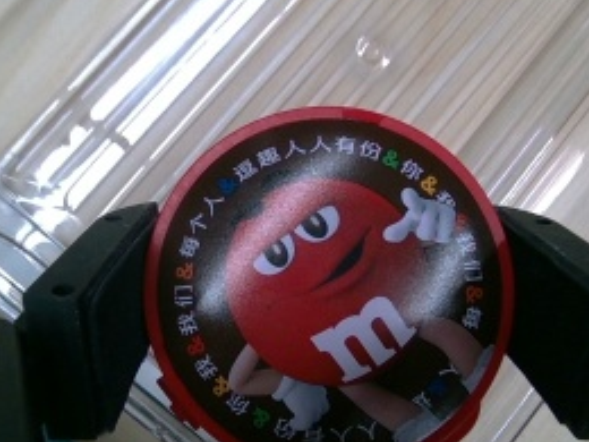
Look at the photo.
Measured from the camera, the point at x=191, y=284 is 3.4 in away.
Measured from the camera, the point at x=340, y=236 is 3.4 in away.
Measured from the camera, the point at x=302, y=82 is 7.3 in away.
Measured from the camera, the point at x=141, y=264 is 3.5 in away.
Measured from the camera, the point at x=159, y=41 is 7.2 in away.
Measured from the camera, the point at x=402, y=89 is 7.4 in away.
